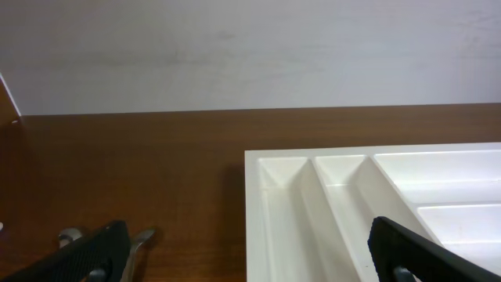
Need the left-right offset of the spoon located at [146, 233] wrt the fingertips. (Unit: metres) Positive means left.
0.123
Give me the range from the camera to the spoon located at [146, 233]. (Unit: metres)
0.296
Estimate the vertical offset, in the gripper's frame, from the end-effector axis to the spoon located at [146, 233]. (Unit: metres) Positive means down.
0.155
